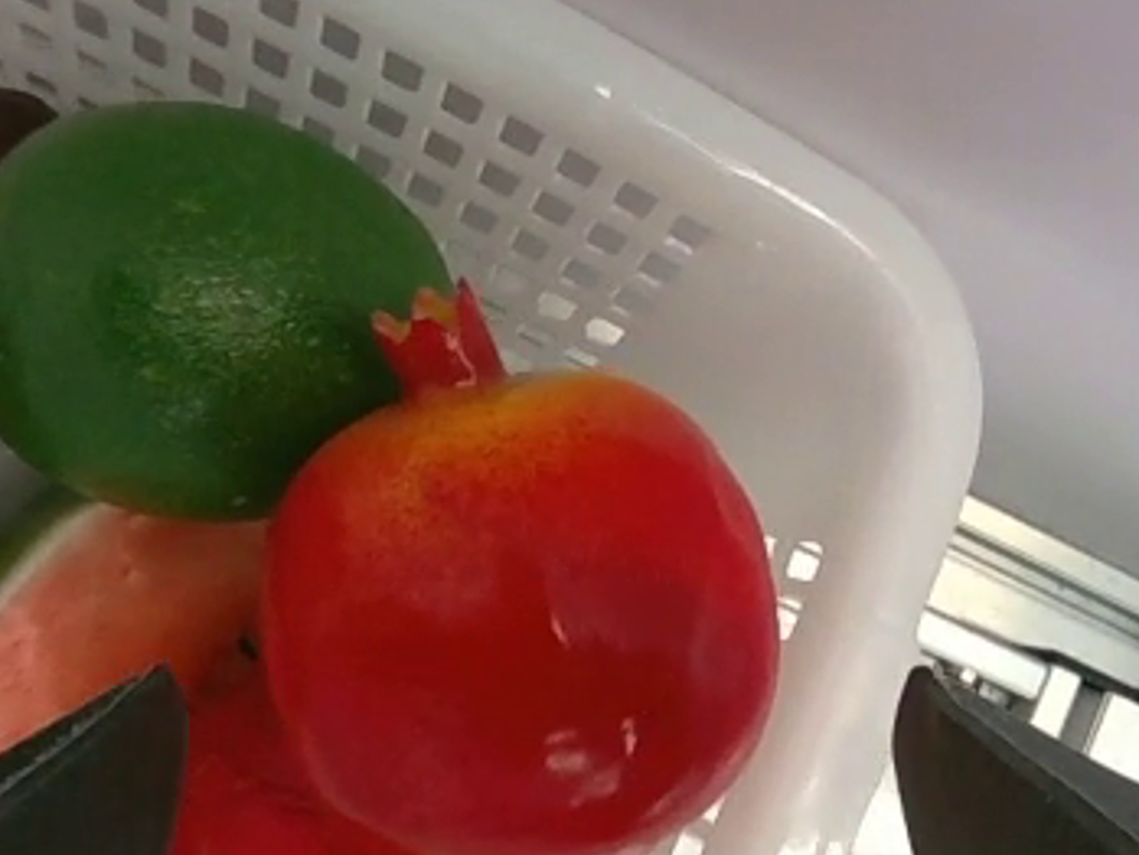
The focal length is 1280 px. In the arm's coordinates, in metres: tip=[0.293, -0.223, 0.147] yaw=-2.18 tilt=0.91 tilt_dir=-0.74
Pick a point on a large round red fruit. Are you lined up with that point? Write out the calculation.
Large round red fruit: at (523, 628)
Where the gripper would land if lowered vertically: (521, 703)
Error right in the picture ~ 0.001 m
Error up in the picture ~ 0.009 m
Picture right, in the arm's axes = (cos(yaw), sin(yaw)) = (cos(-2.18), sin(-2.18)) = (-0.572, -0.820)
Picture up, in the arm's axes = (-sin(yaw), cos(yaw)) = (0.820, -0.572)
Move = error right * picture right + error up * picture up = 0.001 * (-0.572, -0.820) + 0.009 * (0.820, -0.572) = (0.007, -0.006) m
Goal = tip + move = (0.293, -0.223) + (0.007, -0.006) = (0.300, -0.229) m
Length of the move = sqrt(0.007**2 + (-0.006)**2) = 0.009 m
Lined up (within 0.02 m)? 0.009 < 0.02, so yes
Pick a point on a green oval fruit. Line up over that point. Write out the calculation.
Green oval fruit: at (151, 298)
Where the gripper would land if lowered vertically: (521, 703)
Error right in the picture ~ -0.048 m
Error up in the picture ~ 0.055 m
Picture right, in the arm's axes = (cos(yaw), sin(yaw)) = (cos(-2.18), sin(-2.18)) = (-0.572, -0.820)
Picture up, in the arm's axes = (-sin(yaw), cos(yaw)) = (0.820, -0.572)
Move = error right * picture right + error up * picture up = -0.048 * (-0.572, -0.820) + 0.055 * (0.820, -0.572) = (0.073, 0.008) m
Goal = tip + move = (0.293, -0.223) + (0.073, 0.008) = (0.366, -0.215) m
Length of the move = sqrt(0.073**2 + 0.008**2) = 0.073 m
Lined up to begin with (within 0.02 m)? 0.073 >= 0.02, so no
